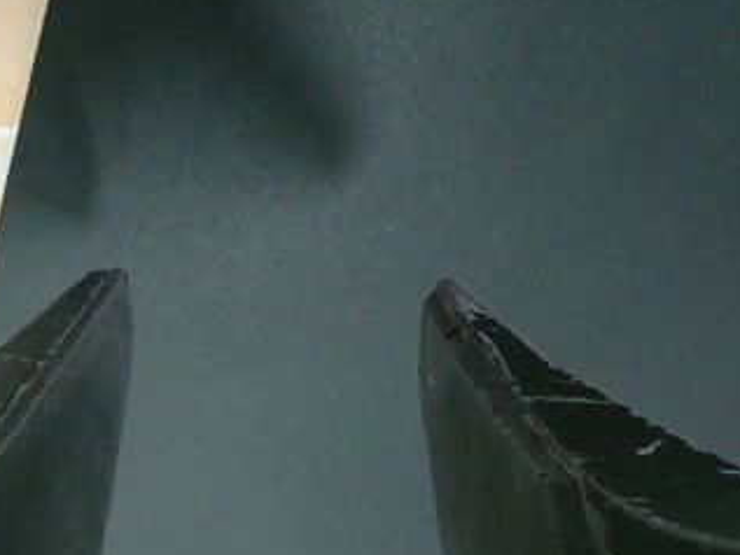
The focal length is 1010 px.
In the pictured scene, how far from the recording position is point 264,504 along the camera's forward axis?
208 millimetres

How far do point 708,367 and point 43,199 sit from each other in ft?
0.474

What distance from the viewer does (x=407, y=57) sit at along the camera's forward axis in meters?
0.160

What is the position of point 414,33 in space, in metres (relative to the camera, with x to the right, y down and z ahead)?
(0.007, -0.039, 0.158)

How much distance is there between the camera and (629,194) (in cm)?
19.1

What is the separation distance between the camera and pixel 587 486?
0.079 m

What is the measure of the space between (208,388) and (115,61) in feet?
0.219

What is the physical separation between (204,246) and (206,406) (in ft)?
0.116

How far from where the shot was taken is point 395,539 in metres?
0.226

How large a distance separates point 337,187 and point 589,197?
0.049 m

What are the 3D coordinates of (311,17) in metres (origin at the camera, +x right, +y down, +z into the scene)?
(-0.009, -0.040, 0.151)

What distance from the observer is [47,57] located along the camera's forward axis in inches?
5.58

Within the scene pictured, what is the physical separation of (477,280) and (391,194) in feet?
0.091

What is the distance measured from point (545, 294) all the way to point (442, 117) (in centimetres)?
4.7

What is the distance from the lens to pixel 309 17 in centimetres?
15.1

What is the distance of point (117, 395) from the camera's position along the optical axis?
135mm

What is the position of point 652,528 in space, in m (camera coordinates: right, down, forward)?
(0.017, 0.015, 0.065)

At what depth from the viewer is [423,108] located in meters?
0.167
